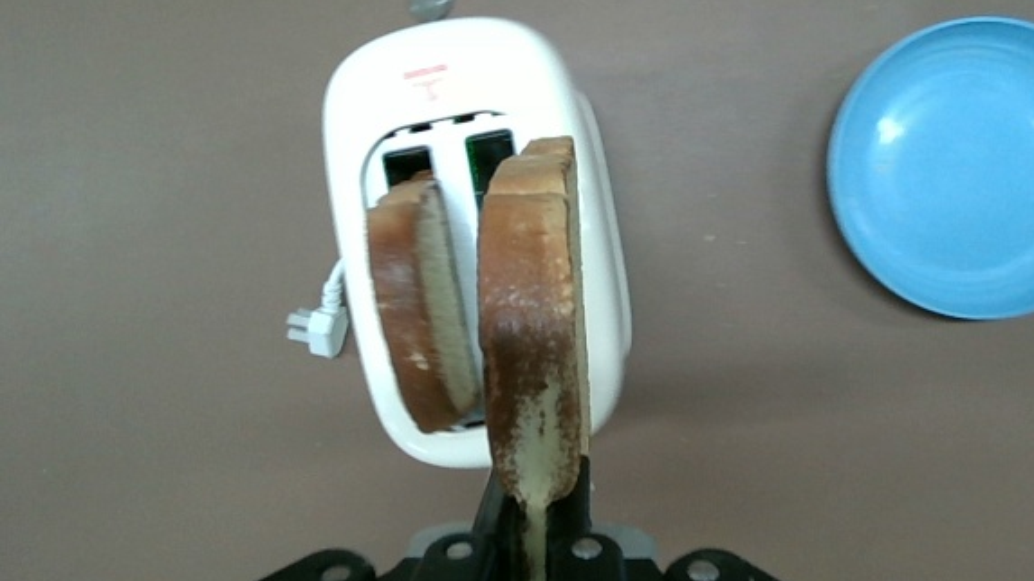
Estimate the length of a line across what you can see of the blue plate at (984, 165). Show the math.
Real size ~ 19.7 cm
Edges: (985, 18), (985, 318)
Size in pixels = 318 - 18 = 300 px
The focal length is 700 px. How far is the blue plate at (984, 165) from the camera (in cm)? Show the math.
Depth = focal length * real size / size in pixels = 700 * 19.7 / 300 = 46.0 cm
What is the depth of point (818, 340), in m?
0.485
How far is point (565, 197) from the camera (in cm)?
14.7
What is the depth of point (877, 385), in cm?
48.3
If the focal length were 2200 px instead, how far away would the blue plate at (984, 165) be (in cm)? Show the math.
Depth = focal length * real size / size in pixels = 2200 * 19.7 / 300 = 144.5 cm
